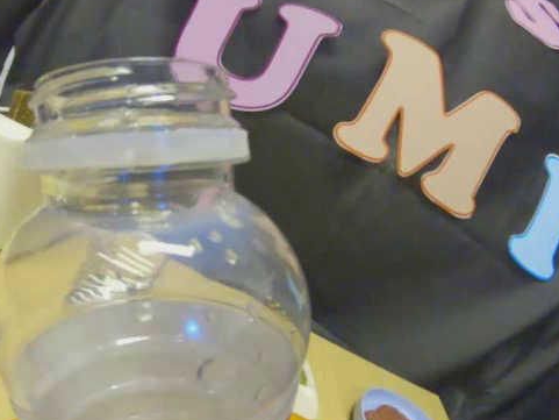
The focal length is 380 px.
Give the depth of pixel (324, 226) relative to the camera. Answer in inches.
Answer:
28.9 inches
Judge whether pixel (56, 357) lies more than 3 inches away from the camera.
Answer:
no
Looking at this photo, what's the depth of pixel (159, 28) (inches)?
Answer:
27.3 inches
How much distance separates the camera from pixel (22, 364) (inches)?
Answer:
2.1 inches
